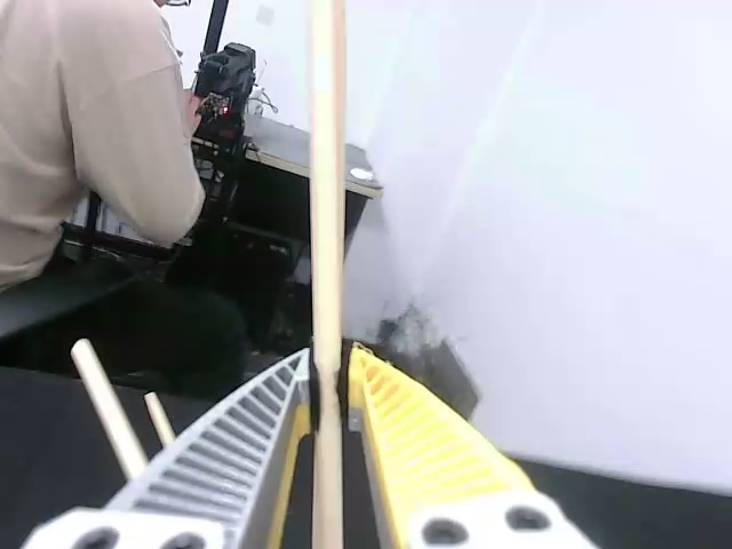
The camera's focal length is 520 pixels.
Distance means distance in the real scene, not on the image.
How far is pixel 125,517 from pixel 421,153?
167.7 centimeters.
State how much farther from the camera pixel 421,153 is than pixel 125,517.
160.8 centimeters.
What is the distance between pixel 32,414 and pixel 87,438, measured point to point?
4.7 centimeters.
